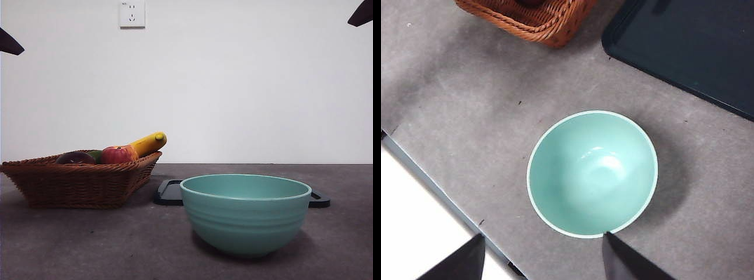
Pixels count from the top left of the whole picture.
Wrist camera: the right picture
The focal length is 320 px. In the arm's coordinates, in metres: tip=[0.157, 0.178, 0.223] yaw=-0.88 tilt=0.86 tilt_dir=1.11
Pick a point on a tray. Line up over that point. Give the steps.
Tray: pixel (691, 49)
Where the gripper would land: (634, 277)
Error right in the image ≈ 0.082 m
Error up in the image ≈ 0.227 m
Image right, in the arm's axes = (cos(yaw), sin(yaw)) = (cos(-0.88), sin(-0.88)) = (0.637, -0.771)
Image up, in the arm's axes = (-sin(yaw), cos(yaw)) = (0.771, 0.637)
Move = error right × image right + error up × image up = 0.082 × (0.637, -0.771) + 0.227 × (0.771, 0.637) = (0.227, 0.081) m
New position = tip + move = (0.157, 0.178) + (0.227, 0.081) = (0.384, 0.259) m
Distance to move = √(0.227² + 0.081²) = 0.241 m
Lined up already (within 0.02 m)? 0.241 ≥ 0.02, so no
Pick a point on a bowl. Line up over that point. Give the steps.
Bowl: pixel (592, 172)
Where the gripper would land: (634, 277)
Error right in the image ≈ -0.031 m
Error up in the image ≈ 0.106 m
Image right, in the arm's axes = (cos(yaw), sin(yaw)) = (cos(-0.88), sin(-0.88)) = (0.637, -0.771)
Image up, in the arm's axes = (-sin(yaw), cos(yaw)) = (0.771, 0.637)
Move = error right × image right + error up × image up = -0.031 × (0.637, -0.771) + 0.106 × (0.771, 0.637) = (0.062, 0.091) m
New position = tip + move = (0.157, 0.178) + (0.062, 0.091) = (0.219, 0.269) m
Distance to move = √(0.062² + 0.091²) = 0.110 m
Lined up already (within 0.02 m)? 0.110 ≥ 0.02, so no
